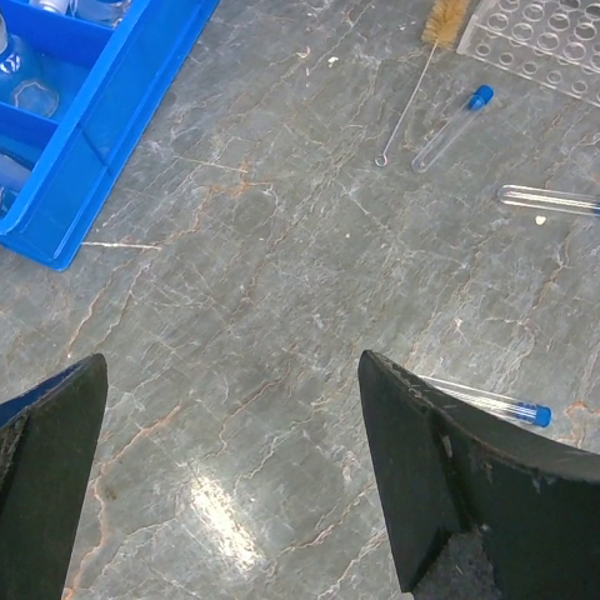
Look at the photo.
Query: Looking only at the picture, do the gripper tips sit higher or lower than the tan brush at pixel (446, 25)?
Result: Lower
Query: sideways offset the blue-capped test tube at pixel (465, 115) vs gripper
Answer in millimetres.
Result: Right by 177 millimetres
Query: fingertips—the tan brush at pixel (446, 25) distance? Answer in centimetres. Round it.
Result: 37 centimetres
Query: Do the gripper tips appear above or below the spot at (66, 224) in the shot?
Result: Below
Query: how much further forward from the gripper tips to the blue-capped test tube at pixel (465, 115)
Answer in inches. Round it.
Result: 11 inches
